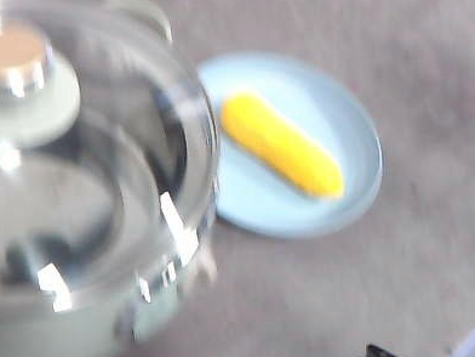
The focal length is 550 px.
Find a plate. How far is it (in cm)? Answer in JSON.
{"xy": [356, 186], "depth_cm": 49.0}
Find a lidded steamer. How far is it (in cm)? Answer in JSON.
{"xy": [0, 181], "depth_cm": 41.6}
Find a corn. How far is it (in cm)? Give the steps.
Location: (280, 145)
Opposite edges: (223, 100), (341, 195)
Size in pixels = √((341 − 223)² + (195 − 100)²) = 151 px
True size ≈ 13.5 cm
Distance from the camera = focal length × true size / size in pixels = 550 × 13.5 / 151 = 49.2 cm
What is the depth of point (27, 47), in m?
0.279
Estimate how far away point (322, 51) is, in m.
0.584
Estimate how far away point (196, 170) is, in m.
0.338
